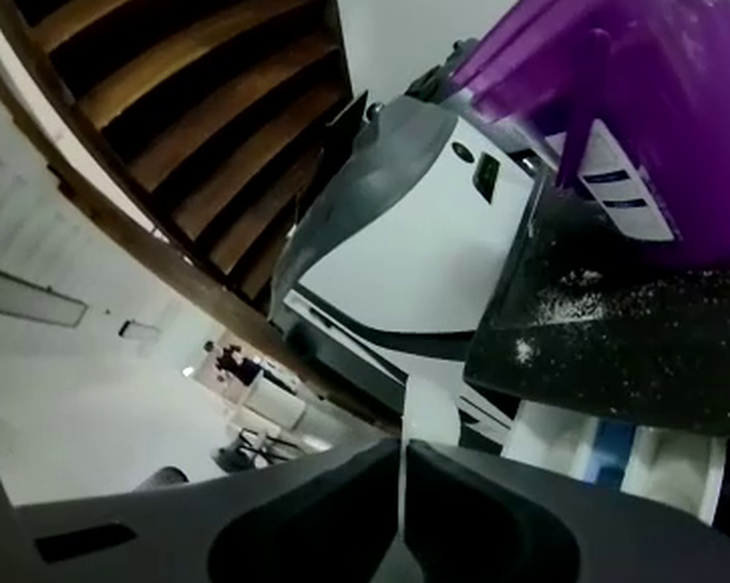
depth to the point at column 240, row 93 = 109 centimetres
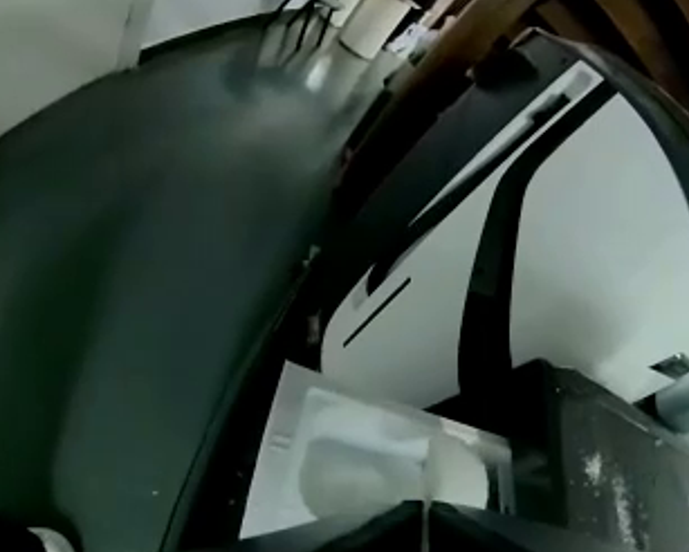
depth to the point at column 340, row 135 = 204 centimetres
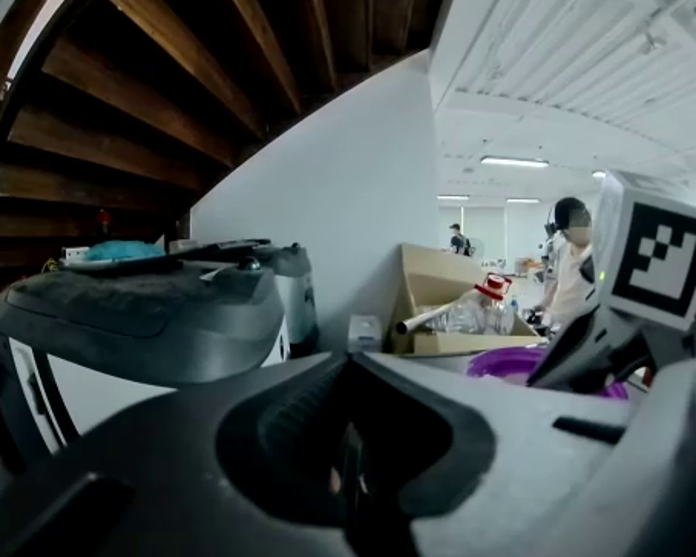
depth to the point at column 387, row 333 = 125 centimetres
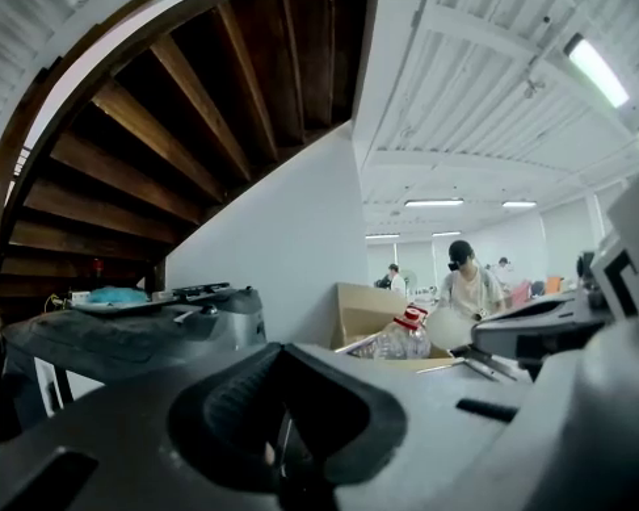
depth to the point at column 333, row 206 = 157 centimetres
